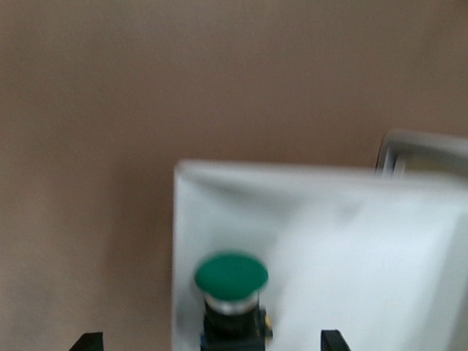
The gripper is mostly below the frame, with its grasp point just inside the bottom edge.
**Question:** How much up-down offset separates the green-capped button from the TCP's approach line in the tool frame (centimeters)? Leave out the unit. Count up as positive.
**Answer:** 1.3

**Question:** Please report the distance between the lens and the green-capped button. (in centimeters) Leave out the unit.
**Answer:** 21.1

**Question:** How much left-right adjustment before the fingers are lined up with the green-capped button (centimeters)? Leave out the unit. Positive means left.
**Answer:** -0.7

